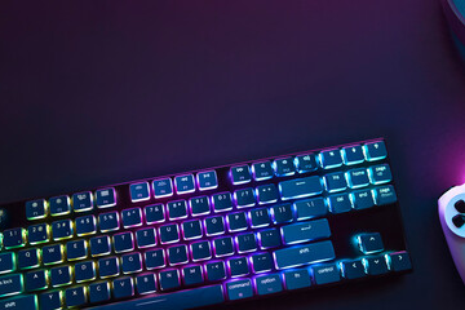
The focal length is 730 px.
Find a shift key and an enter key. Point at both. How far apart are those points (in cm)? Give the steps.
Shift key: at (304, 255), depth ≈ 61.6 cm
Enter key: at (305, 231), depth ≈ 62.0 cm
Offset in the image plane ≈ 1.9 cm
Depth offset = 62.0 - 61.6 = 0.4 cm
Straight-line distance = √(offset in the image plane² + depth offset²) = √(1.9² + 0.4²) = 1.9 cm
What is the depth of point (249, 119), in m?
0.676
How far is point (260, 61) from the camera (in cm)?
68.6
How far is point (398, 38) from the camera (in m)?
0.691
